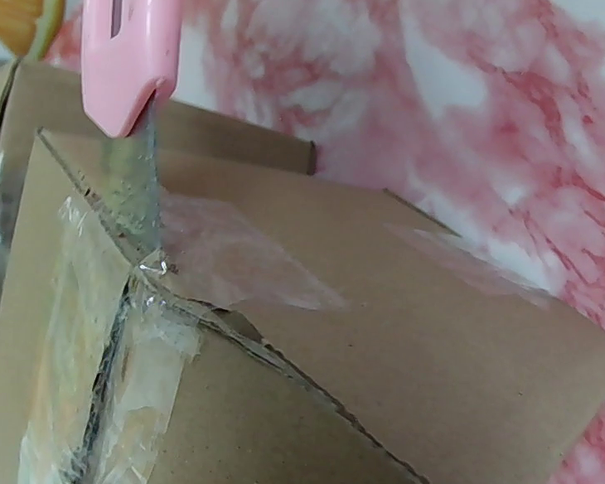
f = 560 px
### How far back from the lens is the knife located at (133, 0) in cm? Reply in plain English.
That's 8.1 centimeters.

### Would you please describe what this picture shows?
A pink utility knife has its blade at the taped edge of a brown cardboard box, which rests on a pink and white marble-patterned surface.

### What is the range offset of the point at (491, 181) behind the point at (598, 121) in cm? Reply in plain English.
3.1 centimeters.

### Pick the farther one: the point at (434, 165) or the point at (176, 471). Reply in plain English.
My answer is the point at (434, 165).

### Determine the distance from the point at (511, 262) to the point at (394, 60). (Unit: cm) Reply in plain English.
That's roughly 11.6 centimeters.

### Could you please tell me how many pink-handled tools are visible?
There is one pink-handled tool visible.

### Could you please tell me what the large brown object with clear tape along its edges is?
It is a cardboard box.

